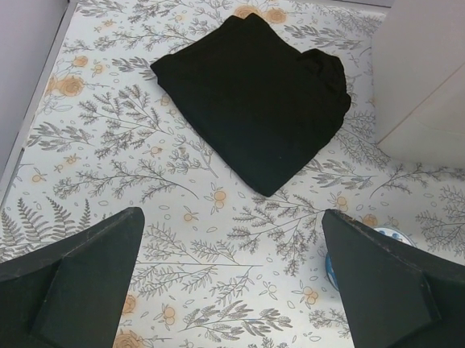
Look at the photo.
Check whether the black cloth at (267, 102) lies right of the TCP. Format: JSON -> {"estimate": true}
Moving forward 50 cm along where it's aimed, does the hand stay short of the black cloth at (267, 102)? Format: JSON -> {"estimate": false}
